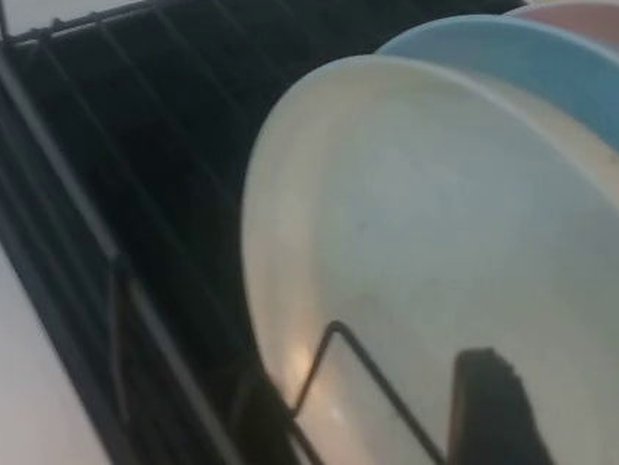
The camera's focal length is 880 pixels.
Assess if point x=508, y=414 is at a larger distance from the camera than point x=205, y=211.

no

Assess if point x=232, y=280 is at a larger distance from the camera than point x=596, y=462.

yes

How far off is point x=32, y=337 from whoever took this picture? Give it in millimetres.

360 mm

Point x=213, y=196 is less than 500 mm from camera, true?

yes

